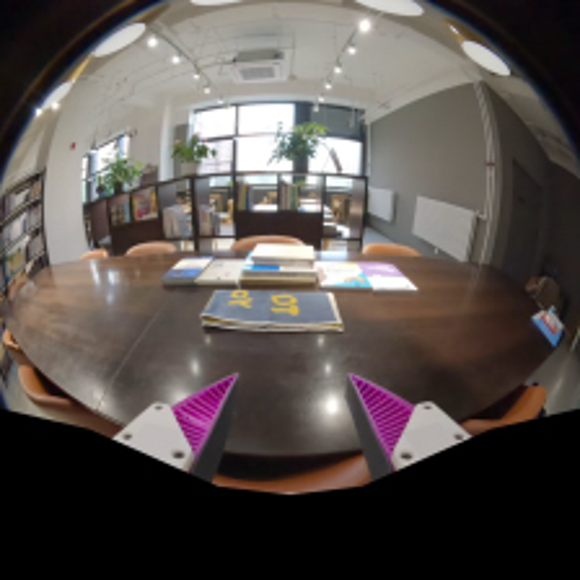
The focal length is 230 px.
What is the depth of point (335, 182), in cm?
517.7
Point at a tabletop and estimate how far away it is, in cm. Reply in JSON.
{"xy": [130, 337], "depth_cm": 48.1}
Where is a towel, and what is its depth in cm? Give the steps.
Pixel: (270, 309)
Opposite edges: (203, 310), (337, 310)
Size in the image = 337 − 203 = 134 px
True size ≈ 36.3 cm
Distance = focal length × true size / size in the image = 230 × 36.3 / 134 = 62.3 cm
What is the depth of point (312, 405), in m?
0.361
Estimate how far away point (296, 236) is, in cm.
186.8
